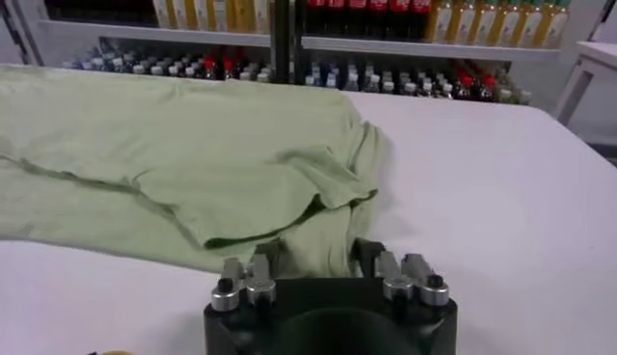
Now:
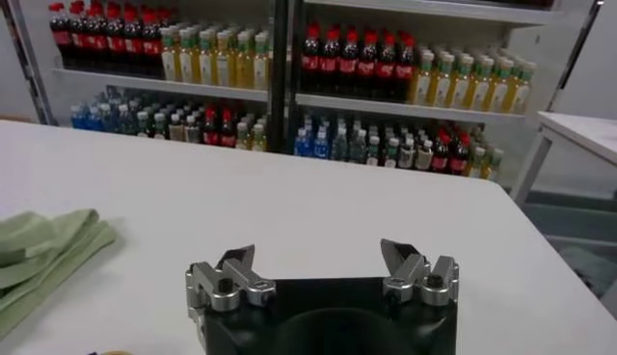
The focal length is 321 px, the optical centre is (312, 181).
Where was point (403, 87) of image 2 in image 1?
[421, 22]
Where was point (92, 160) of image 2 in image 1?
[68, 98]
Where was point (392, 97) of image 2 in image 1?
[409, 36]
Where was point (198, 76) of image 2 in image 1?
[193, 21]
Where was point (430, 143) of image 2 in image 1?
[449, 86]
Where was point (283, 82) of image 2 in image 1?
[287, 24]
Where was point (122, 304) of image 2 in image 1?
[93, 248]
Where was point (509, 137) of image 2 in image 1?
[537, 78]
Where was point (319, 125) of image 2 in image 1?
[328, 73]
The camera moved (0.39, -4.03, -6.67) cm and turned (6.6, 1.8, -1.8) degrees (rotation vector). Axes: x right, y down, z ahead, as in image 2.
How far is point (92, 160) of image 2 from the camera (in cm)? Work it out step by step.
Same point in image 1: (68, 98)
Lens distortion: small
Corrected for the turn = (68, 98) rotated by (-6.6, -1.8, 1.8) degrees = (60, 127)
Parallax in y = 127 - 160 = -33 px
Pixels from centre = 127 - 181 = -54 px
Depth = (focal length × move down - pixels from centre × move ahead) / parallax = (321 × (-4.03) - (-54) × (-6.67)) / (-33) = (-1293.63 - 360.18) / (-33) = -1653.81 / (-33) = 50.1 cm
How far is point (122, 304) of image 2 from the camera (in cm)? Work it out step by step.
Same point in image 1: (93, 248)
Lens distortion: small
Corrected for the turn = (93, 248) rotated by (-6.6, -1.8, 1.8) degrees = (68, 282)
Parallax in x = 68 - 122 = -54 px
Pixels from centre = 68 - 312 = -244 px
Depth = (focal length × move right - pixels from centre × move ahead) / parallax = (321 × 0.39 - (-244) × (-6.67)) / (-54) = (125.19 - 1627.48) / (-54) = -1502.29 / (-54) = 27.8 cm
